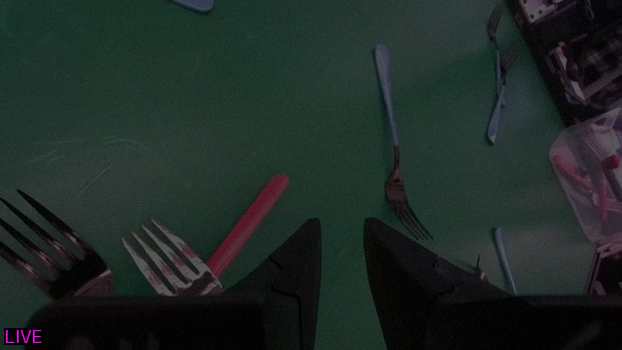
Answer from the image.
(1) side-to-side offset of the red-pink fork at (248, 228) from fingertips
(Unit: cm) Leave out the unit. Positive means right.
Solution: -5.1
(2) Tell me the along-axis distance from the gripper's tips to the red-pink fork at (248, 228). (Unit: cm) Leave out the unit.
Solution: 7.7
